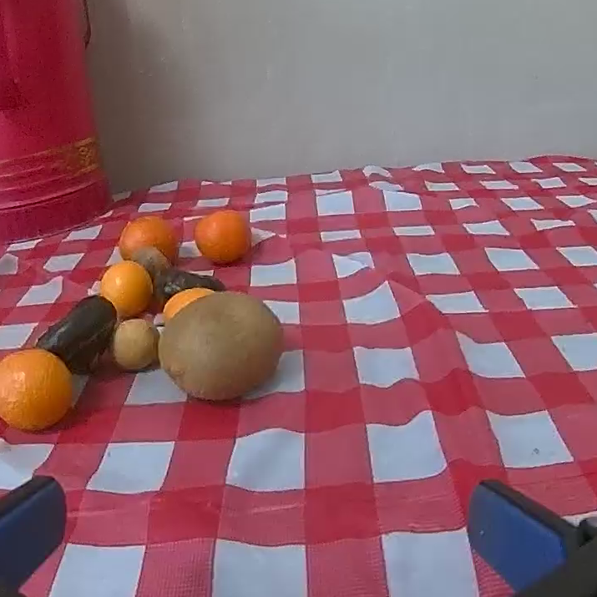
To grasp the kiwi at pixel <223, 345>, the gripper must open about 5 centimetres.
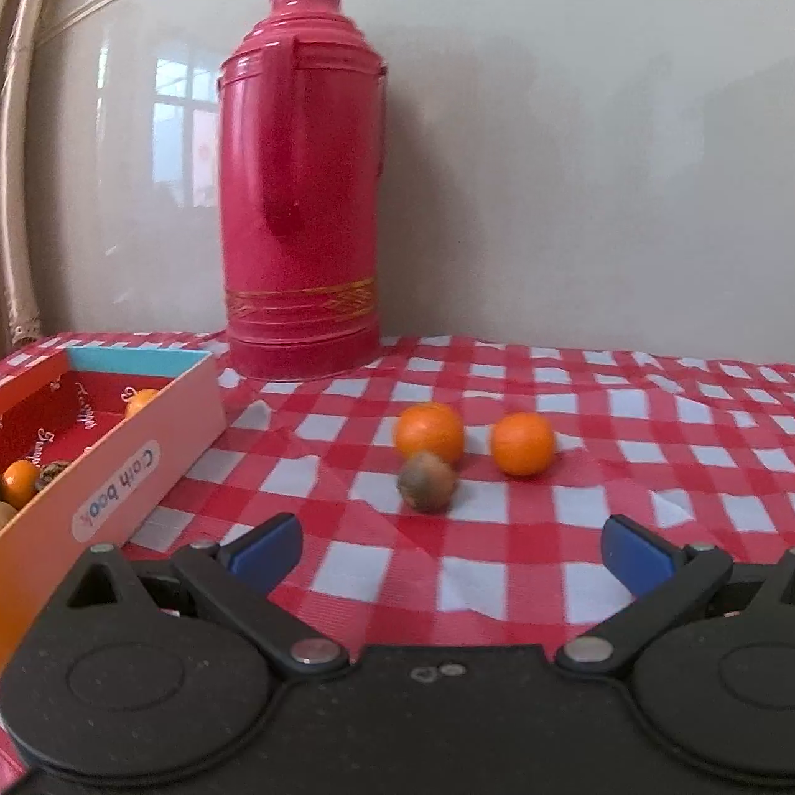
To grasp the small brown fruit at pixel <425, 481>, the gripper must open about 3 centimetres.
